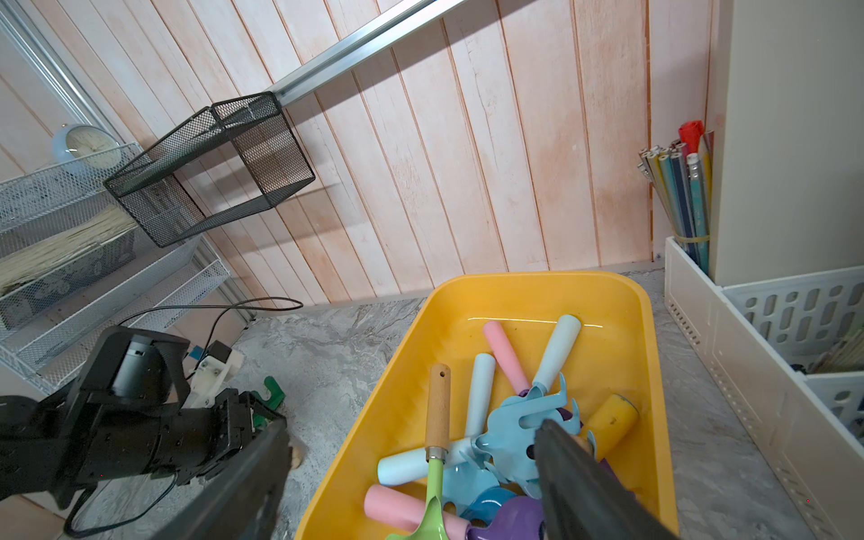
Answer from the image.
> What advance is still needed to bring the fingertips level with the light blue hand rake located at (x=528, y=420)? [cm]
Something like 13.5 cm.
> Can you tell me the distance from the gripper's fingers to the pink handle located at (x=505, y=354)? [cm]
About 29.2 cm.
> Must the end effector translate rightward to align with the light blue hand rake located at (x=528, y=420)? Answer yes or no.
yes
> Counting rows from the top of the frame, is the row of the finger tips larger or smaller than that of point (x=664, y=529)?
The row number is smaller for the finger tips.
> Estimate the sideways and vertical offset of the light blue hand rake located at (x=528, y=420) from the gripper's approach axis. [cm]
The gripper should go 10.8 cm to the right and 16.5 cm down.
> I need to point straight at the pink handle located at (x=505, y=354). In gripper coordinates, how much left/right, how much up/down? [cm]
To line the gripper up with the pink handle located at (x=505, y=354) in its own frame, it should move 10.6 cm to the right and 16.2 cm down.
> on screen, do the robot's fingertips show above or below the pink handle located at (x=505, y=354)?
The robot's fingertips appear below the pink handle located at (x=505, y=354) in the shot.
